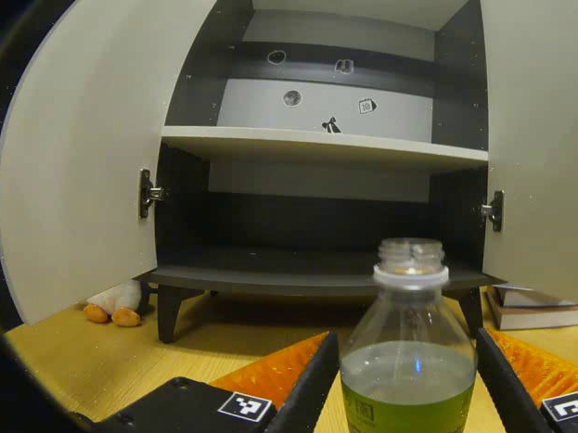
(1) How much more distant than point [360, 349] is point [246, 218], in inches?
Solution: about 19.6 inches
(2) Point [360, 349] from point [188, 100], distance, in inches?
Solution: about 17.6 inches
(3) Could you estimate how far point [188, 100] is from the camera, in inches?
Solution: about 16.7 inches
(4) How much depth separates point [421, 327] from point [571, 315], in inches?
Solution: about 8.1 inches
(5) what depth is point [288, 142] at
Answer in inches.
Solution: about 13.8 inches
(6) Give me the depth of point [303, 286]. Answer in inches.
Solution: about 13.8 inches
